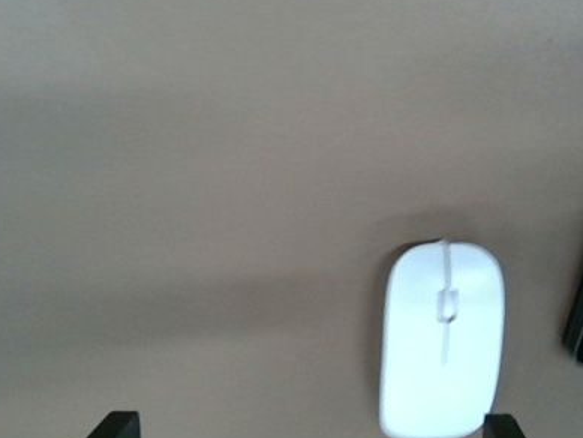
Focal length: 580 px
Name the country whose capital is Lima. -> Peru
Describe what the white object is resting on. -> The white mouse is on a plain greyish-brown surface.
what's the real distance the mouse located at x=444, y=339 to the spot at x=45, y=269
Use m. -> 0.194 m
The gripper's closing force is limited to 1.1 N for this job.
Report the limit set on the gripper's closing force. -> The closing force is limited to 1.1 N.
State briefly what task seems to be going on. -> Reaching to grasp a computer mouse
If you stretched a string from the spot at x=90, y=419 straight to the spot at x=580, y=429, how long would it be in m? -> 0.268 m
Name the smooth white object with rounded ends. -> A computer mouse
